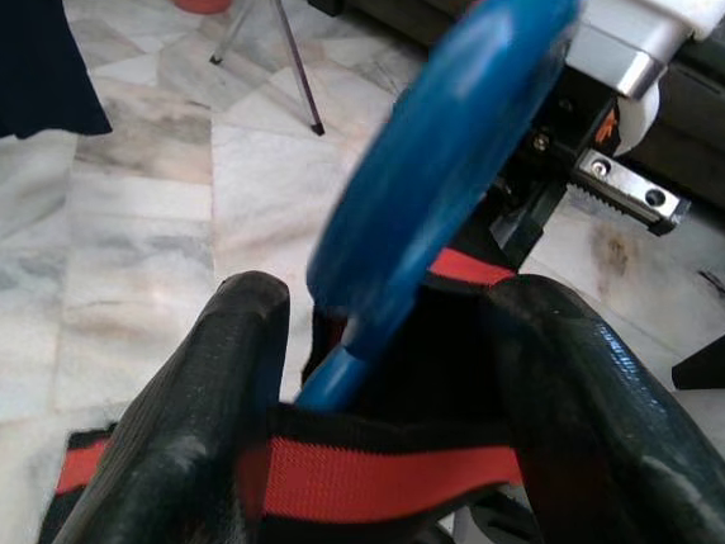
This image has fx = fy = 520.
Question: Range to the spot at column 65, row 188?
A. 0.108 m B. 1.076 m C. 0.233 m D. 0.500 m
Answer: B. 1.076 m

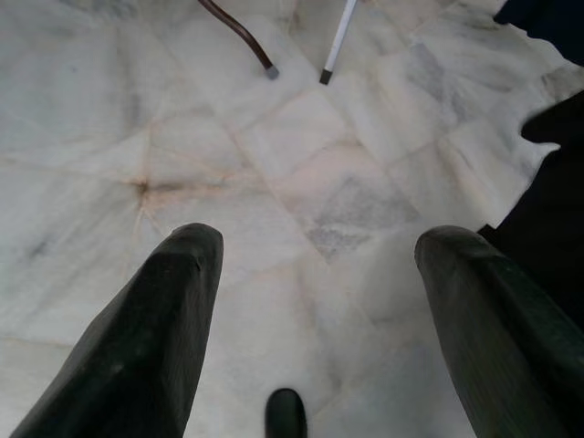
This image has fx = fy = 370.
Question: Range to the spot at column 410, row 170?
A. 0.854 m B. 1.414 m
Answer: A. 0.854 m

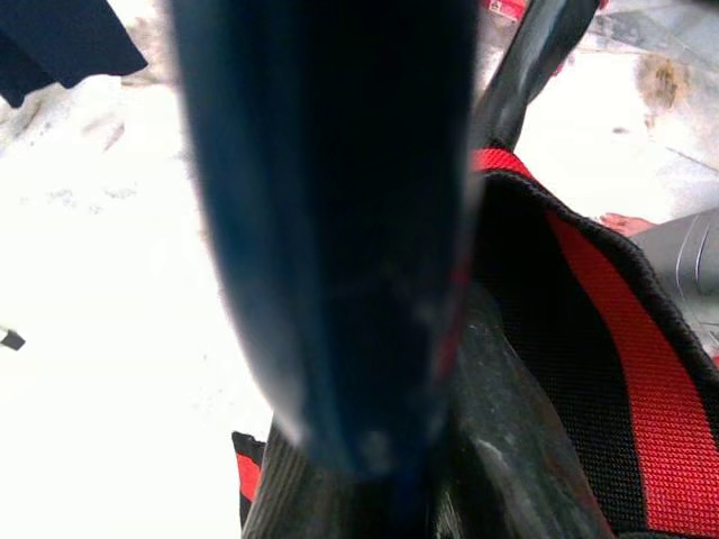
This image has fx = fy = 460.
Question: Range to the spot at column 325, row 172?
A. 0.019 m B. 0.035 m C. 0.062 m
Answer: C. 0.062 m

